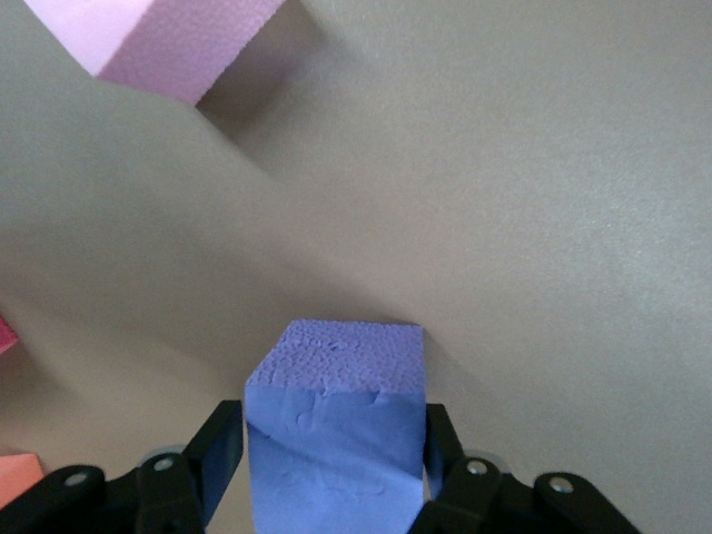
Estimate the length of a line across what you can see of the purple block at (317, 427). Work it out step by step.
Physical size ~ 5.6 cm
Opposite edges: (248, 427), (424, 427)
Apparent size = 424 - 248 = 176 px
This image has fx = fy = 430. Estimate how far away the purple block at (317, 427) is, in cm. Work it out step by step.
Depth = focal length * physical size / apparent size = 430 * 5.6 / 176 = 13.7 cm
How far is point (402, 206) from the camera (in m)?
0.176
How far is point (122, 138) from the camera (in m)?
0.184
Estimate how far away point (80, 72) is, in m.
0.179
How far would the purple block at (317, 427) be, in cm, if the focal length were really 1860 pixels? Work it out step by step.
Depth = focal length * physical size / apparent size = 1860 * 5.6 / 176 = 59.2 cm
